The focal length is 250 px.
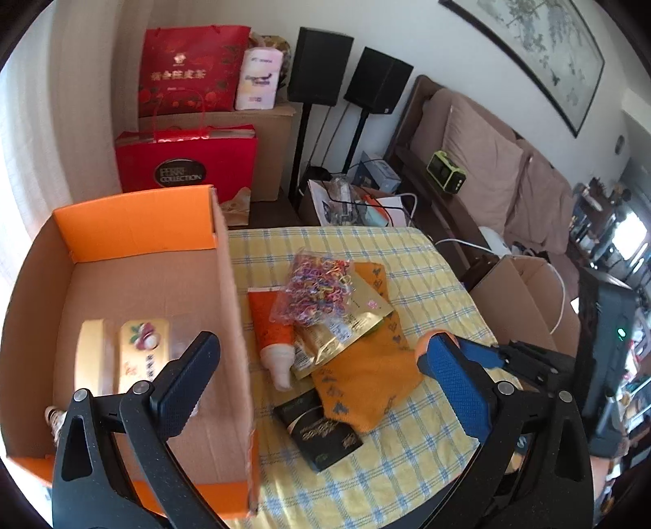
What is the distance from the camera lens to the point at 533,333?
32.9 centimetres

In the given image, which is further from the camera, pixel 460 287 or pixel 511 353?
pixel 460 287

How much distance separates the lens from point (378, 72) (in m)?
0.618

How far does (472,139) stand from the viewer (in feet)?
2.505

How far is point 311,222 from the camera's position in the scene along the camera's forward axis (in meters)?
0.664

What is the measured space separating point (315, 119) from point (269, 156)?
0.390 metres

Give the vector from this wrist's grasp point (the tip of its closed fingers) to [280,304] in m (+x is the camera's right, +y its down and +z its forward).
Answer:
(-0.043, 0.007, 0.123)

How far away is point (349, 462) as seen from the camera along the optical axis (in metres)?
0.185

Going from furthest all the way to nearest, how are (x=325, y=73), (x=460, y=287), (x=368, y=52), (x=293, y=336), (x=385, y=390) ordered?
1. (x=368, y=52)
2. (x=325, y=73)
3. (x=460, y=287)
4. (x=293, y=336)
5. (x=385, y=390)

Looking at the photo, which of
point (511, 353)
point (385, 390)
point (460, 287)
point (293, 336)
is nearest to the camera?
point (511, 353)

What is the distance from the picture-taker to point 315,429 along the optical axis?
181 millimetres

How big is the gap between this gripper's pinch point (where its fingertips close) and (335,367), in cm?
11.7

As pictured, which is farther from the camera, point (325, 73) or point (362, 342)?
point (325, 73)

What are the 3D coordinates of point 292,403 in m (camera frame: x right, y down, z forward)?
(-0.027, 0.123, 0.195)

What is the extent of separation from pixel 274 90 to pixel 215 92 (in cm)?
15.3

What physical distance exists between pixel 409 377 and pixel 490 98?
1.375 meters

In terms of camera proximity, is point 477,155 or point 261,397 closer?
point 261,397

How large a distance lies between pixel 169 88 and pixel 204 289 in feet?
1.434

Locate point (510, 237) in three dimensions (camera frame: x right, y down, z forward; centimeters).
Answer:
(100.5, -13.8, 107.9)

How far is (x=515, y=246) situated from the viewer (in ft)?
3.291

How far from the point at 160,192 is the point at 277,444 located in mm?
286

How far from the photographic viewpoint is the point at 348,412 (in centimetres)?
18.1

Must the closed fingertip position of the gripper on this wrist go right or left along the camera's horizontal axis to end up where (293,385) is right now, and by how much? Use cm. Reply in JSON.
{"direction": "left", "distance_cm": 2.9}

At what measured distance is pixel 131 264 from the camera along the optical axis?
260 millimetres

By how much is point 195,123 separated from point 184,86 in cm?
9.6

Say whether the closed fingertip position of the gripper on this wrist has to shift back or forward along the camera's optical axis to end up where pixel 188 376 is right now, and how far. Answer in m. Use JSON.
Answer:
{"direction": "back", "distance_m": 0.054}

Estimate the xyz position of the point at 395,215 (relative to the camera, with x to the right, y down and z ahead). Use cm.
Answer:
(23.0, -15.4, 77.6)
